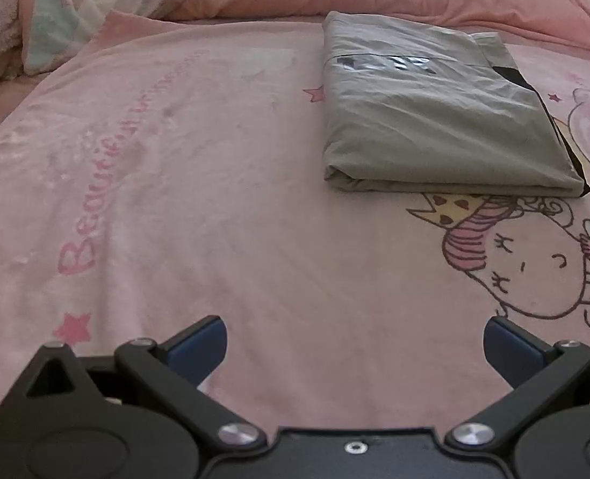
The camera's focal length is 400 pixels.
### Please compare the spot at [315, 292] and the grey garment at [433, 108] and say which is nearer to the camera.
spot at [315, 292]

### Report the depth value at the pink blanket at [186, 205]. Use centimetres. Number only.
33.5

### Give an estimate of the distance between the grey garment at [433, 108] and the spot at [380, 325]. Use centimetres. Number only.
22.2

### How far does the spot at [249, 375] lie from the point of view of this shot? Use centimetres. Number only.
23.1

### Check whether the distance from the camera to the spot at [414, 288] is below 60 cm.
yep

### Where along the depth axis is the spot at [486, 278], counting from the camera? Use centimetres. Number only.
26.2

